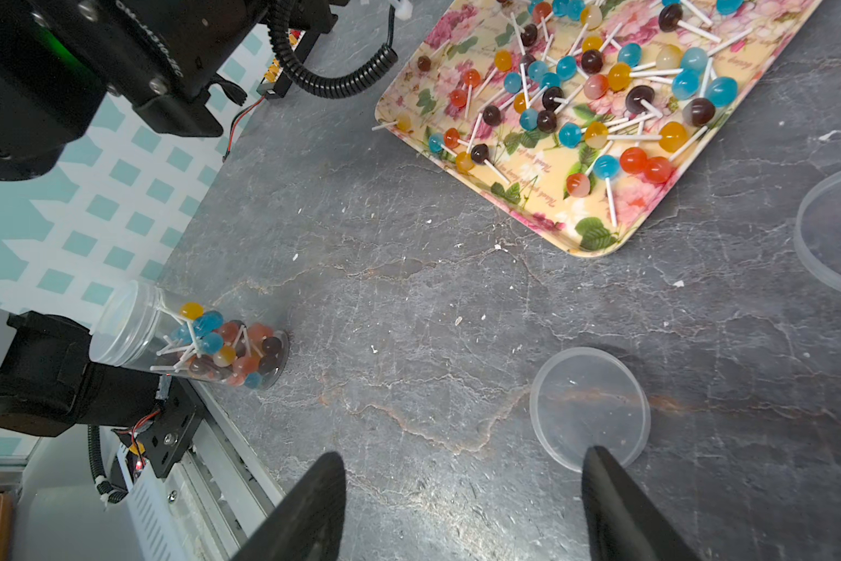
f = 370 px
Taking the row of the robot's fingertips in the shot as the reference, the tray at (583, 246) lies above it.
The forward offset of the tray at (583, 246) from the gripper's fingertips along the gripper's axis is 14.0 cm.
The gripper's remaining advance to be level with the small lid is 7.6 cm.
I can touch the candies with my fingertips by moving 9.2 cm right, 9.2 cm up and 22.4 cm forward.
